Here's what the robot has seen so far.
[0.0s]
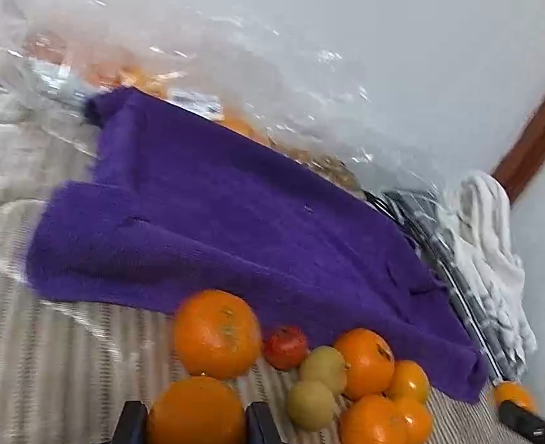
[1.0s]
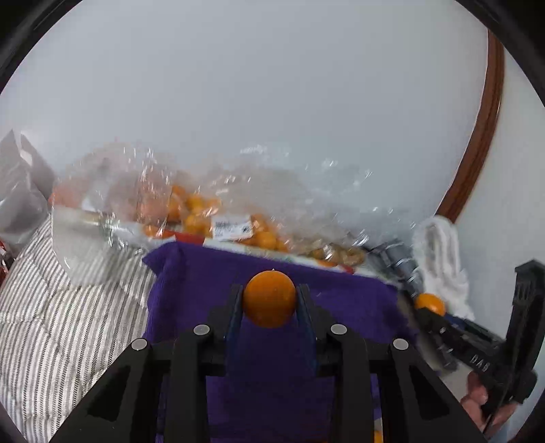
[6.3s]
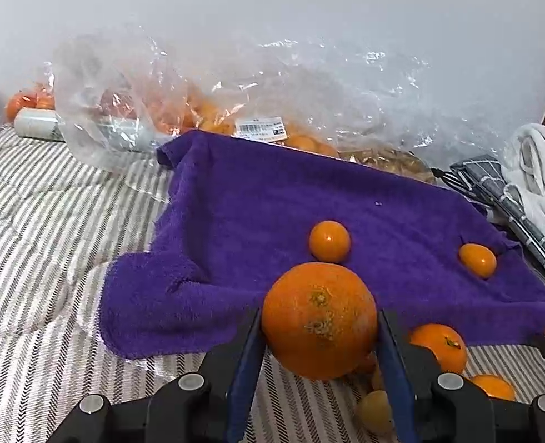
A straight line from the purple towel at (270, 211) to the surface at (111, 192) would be 5.5in long.
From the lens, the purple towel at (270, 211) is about 11.6in away.
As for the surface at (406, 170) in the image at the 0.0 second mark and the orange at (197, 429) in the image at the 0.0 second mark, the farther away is the surface at (406, 170) in the image at the 0.0 second mark.
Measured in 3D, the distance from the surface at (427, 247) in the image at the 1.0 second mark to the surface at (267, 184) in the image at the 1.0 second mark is 15.3in.
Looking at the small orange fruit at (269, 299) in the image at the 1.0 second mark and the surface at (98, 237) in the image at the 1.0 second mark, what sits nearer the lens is the small orange fruit at (269, 299) in the image at the 1.0 second mark.
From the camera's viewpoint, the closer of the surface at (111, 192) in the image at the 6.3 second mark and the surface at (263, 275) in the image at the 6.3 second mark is the surface at (263, 275) in the image at the 6.3 second mark.
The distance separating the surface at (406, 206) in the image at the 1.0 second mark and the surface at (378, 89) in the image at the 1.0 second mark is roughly 12.7in.
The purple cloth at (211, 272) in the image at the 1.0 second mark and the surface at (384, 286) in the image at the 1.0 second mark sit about 10.8in from each other.
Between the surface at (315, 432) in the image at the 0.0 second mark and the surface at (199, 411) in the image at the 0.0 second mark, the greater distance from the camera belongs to the surface at (315, 432) in the image at the 0.0 second mark.
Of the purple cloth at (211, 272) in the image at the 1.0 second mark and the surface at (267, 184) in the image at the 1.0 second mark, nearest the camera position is the purple cloth at (211, 272) in the image at the 1.0 second mark.
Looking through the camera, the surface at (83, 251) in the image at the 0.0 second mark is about 5.7in away.
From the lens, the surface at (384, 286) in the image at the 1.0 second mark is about 12.1in away.
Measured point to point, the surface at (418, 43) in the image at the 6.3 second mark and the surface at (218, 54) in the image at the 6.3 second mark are 12.0in apart.
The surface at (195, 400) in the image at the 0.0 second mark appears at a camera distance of 3.8in.
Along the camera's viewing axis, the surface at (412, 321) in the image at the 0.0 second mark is 13.9in out.
